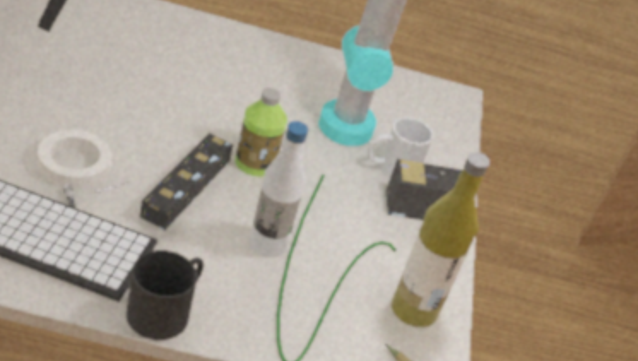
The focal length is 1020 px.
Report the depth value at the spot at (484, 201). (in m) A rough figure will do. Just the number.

2.9

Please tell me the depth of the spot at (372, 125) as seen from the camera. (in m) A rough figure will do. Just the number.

1.8

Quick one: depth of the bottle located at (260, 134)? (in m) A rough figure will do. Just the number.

1.6

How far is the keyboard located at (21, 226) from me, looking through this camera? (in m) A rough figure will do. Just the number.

1.5

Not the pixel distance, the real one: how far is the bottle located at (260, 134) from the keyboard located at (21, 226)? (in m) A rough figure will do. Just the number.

0.4

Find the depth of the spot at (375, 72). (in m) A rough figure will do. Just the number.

1.7

